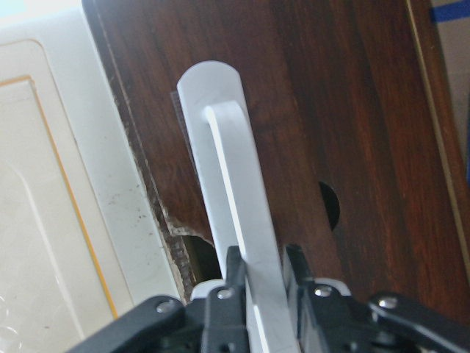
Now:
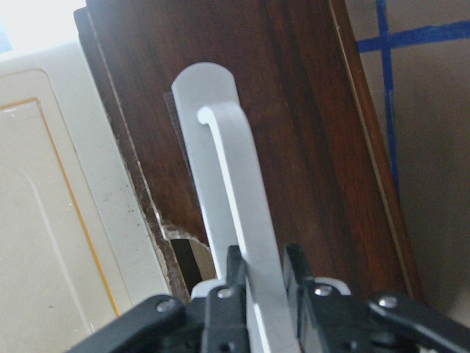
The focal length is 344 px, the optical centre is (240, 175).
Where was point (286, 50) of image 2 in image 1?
[339, 18]
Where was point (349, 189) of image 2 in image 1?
[412, 196]
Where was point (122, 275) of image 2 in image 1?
[130, 293]
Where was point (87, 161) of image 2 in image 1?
[90, 155]
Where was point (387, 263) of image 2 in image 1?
[454, 288]
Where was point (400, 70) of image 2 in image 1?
out of view
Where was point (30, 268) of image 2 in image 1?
[22, 281]
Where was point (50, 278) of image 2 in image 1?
[45, 294]
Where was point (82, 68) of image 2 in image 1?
[85, 39]
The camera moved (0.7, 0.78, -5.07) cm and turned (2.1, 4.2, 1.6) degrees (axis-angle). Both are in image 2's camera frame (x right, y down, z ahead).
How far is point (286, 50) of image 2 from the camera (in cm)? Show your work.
In image 1: (339, 18)
Lens distortion: small
Without the rotation = (339, 18) rotated by (-2.1, -4.2, -1.6) degrees = (307, 33)
Disparity in x = 307 - 286 = 21 px
Pixels from centre = 307 - 240 = 67 px
Depth = (focal length · move right - pixels from centre · move ahead) / disparity = (344 · 0.7 - 67 · (-5.07)) / 21 = (240.8 - (-339.69)) / 21 = 580.49 / 21 = 27.6 cm
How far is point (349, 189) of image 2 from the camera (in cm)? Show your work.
In image 1: (412, 196)
Lens distortion: small
Without the rotation = (412, 196) rotated by (-2.1, -4.2, -1.6) degrees = (383, 203)
Disparity in x = 383 - 349 = 34 px
Pixels from centre = 383 - 240 = 143 px
Depth = (focal length · move right - pixels from centre · move ahead) / disparity = (344 · 0.7 - 143 · (-5.07)) / 34 = (240.8 - (-725.01)) / 34 = 965.81 / 34 = 28.4 cm
